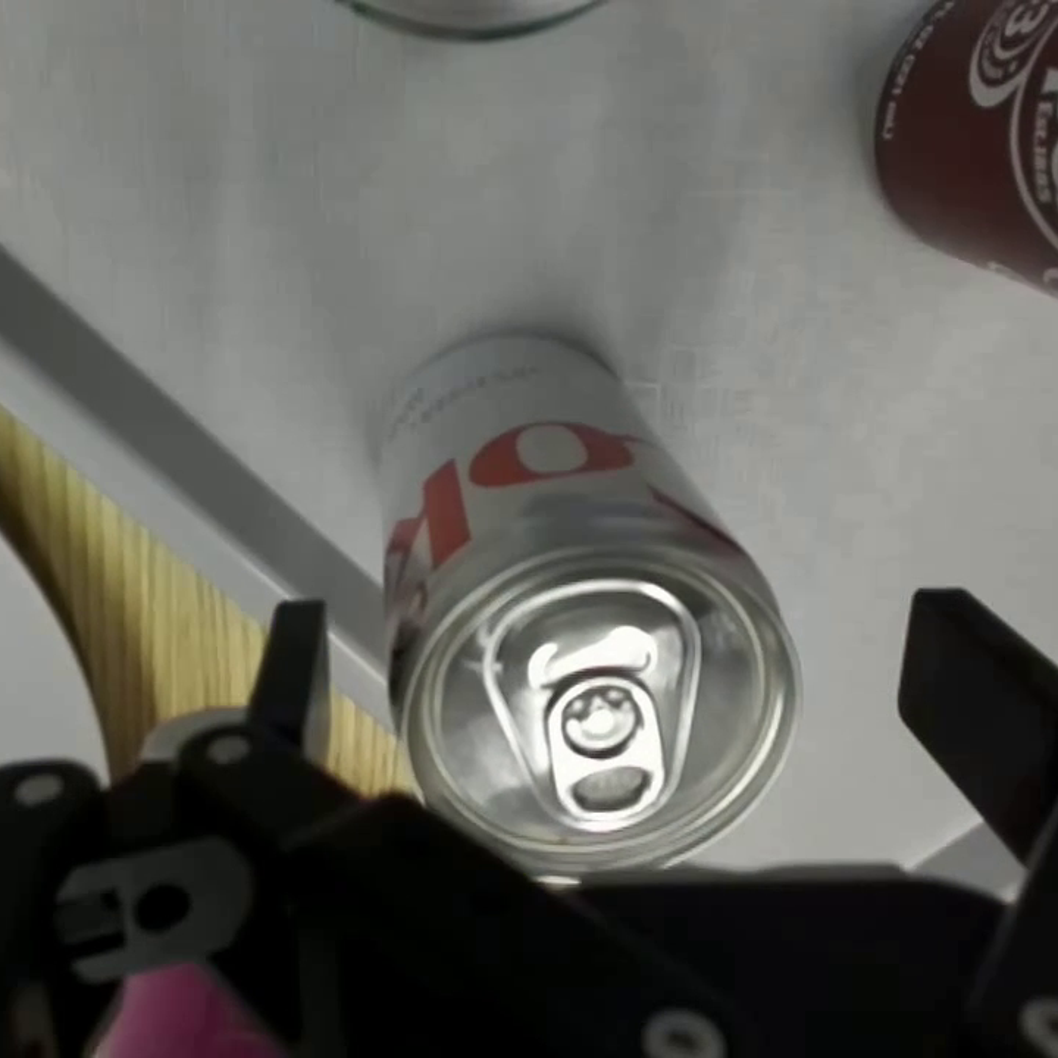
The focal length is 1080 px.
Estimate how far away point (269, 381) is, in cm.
23.1
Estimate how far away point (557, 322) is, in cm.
22.8
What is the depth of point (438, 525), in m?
0.164
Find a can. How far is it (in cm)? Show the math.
Position in the image: (591, 673)
Edge pixels: (388, 626), (763, 577)
Span in the image = sqrt((763 - 388)**2 + (626 - 577)**2) = 378 px
Physical span ~ 5.3 cm
Distance from the camera = focal length * physical span / span in the image = 1080 * 5.3 / 378 = 15.1 cm
